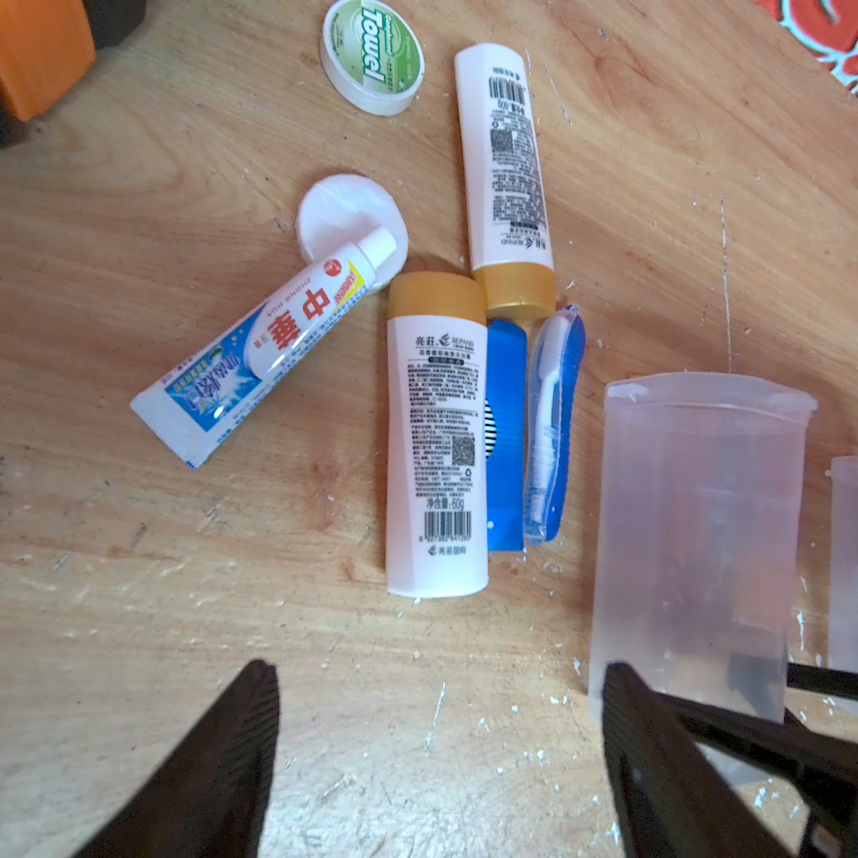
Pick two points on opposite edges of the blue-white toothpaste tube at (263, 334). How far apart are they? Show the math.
Physical size ≈ 9.4 cm
Opposite edges: (160, 438), (359, 239)
Size in the image = sqrt((359 - 160)^2 + (438 - 239)^2) = 281 px
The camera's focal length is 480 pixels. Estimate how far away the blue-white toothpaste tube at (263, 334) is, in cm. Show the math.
Depth = focal length * physical size / size in the image = 480 * 9.4 / 281 = 16.1 cm
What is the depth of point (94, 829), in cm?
14.2
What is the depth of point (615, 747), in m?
0.09
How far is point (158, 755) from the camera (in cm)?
15.1
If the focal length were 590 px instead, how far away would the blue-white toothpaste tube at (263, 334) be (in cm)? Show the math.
Depth = focal length * physical size / size in the image = 590 * 9.4 / 281 = 19.7 cm
